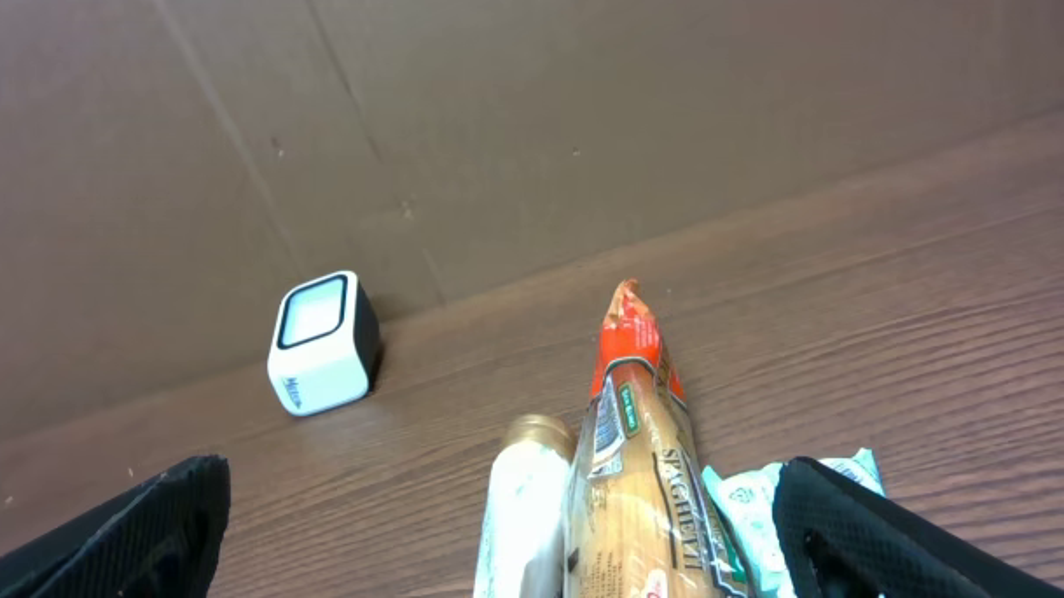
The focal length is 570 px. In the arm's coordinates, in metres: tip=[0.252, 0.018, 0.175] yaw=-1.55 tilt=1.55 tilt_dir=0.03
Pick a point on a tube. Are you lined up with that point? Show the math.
Tube: at (519, 511)
Where the gripper would land, going straight down: below the picture
Gap right in the picture ≈ -0.045 m
Gap up in the picture ≈ 0.133 m
Picture right, in the arm's axes = (cos(yaw), sin(yaw)) = (cos(-1.55), sin(-1.55)) = (0.021, -1.000)
Picture up, in the arm's axes = (-sin(yaw), cos(yaw)) = (1.000, 0.021)
Move = gap right × picture right + gap up × picture up = -0.045 × (0.021, -1.000) + 0.133 × (1.000, 0.021) = (0.132, 0.048) m
Target = tip + move = (0.252, 0.018) + (0.132, 0.048) = (0.384, 0.066) m
Distance to move = √(0.132² + 0.048²) = 0.140 m
Lined up (within 0.02 m)? 0.140 ≥ 0.02, so no
